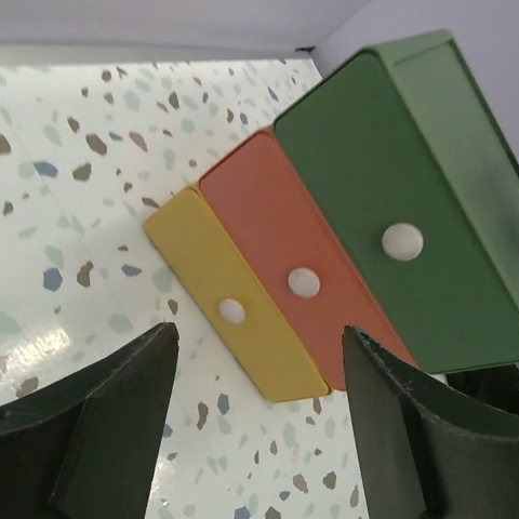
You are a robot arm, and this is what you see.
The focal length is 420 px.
Q: To set a cup down as far from the white knob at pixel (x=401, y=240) as possible, which side of the image should it go on, right or left?
A: Left.
Q: Pushing the white knob from its left side in the image, would it travel toward the middle or the edge of the photo?
A: The edge.
